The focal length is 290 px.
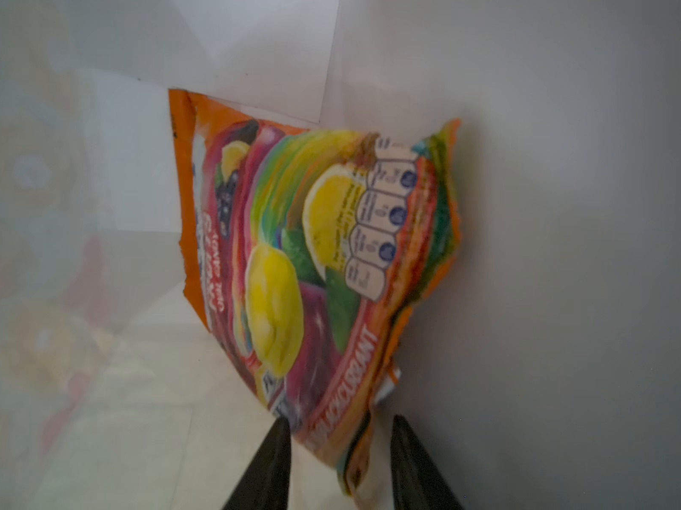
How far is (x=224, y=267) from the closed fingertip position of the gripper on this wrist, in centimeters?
7.2

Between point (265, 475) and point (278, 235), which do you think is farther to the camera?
point (278, 235)

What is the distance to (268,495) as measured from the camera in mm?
64

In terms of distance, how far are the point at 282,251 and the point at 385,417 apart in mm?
69

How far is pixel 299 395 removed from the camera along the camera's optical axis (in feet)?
0.297

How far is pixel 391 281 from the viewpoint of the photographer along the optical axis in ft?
0.229

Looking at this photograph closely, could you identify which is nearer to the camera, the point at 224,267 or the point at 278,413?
the point at 278,413

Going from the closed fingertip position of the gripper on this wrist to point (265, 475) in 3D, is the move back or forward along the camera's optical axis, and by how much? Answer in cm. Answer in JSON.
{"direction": "back", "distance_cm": 2.6}

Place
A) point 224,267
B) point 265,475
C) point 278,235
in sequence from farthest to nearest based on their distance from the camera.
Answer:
point 224,267 > point 278,235 > point 265,475

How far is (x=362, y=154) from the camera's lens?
0.077 metres

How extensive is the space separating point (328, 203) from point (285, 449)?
68 mm

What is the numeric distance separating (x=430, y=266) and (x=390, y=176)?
0.022 meters

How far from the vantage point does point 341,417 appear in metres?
0.083

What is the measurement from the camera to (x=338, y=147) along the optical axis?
0.082 m

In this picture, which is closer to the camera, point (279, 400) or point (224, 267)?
point (279, 400)

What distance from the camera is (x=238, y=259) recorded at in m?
0.109

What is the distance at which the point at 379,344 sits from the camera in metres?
0.076

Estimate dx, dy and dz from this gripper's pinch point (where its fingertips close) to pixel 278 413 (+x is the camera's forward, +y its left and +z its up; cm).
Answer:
(0.3, 1.9, 0.2)

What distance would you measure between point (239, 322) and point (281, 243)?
0.143 feet

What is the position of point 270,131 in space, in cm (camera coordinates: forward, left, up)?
(10.3, 2.5, 4.1)

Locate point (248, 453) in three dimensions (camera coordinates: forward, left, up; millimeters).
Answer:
(190, 63, -127)

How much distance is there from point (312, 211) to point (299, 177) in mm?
13

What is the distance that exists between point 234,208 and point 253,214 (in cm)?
1.6

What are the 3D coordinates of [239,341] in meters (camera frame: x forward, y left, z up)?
(0.114, 0.041, -0.033)

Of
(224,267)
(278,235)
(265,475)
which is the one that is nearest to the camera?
(265,475)

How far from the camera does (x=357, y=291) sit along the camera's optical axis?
0.075 m
